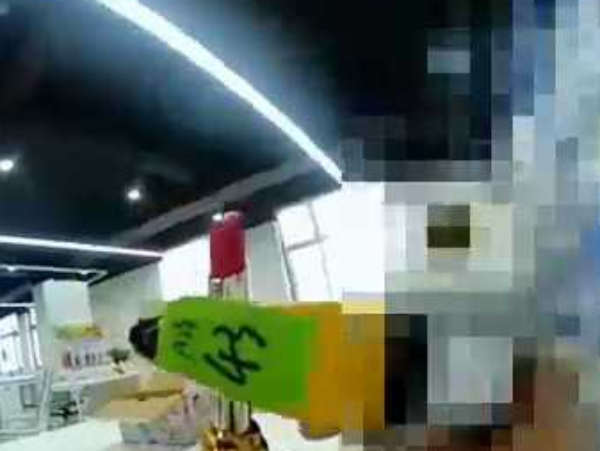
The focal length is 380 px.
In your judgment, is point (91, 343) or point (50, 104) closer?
point (50, 104)

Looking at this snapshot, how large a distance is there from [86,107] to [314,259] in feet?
11.778

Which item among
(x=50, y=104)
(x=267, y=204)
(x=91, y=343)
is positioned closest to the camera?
(x=50, y=104)

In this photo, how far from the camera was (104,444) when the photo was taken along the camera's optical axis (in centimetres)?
77.0

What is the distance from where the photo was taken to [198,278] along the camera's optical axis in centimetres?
588.5

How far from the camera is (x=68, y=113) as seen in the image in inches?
100.61

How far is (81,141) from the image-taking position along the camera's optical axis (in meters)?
2.970

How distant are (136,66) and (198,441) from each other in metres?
2.599

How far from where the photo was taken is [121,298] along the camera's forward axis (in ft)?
20.603

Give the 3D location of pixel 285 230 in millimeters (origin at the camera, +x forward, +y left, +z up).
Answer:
(5556, 210, -80)

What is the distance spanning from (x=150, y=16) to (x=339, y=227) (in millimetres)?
3984

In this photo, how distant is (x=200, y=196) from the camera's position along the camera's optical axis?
5006 mm

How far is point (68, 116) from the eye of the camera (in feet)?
8.502

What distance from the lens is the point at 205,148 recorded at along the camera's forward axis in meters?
3.910

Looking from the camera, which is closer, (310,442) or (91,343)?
(310,442)

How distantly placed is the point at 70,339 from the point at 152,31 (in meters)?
3.932

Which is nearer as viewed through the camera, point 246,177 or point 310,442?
point 310,442

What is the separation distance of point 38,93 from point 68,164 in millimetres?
1136

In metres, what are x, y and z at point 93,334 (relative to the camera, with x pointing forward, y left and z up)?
(4.275, 2.721, -1.403)

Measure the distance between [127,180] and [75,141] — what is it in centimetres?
103.9

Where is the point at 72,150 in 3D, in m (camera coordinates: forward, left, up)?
(3.026, 2.095, 0.782)

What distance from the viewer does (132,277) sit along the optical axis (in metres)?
6.334

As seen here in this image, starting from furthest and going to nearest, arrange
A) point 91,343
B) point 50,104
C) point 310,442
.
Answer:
point 91,343 → point 50,104 → point 310,442
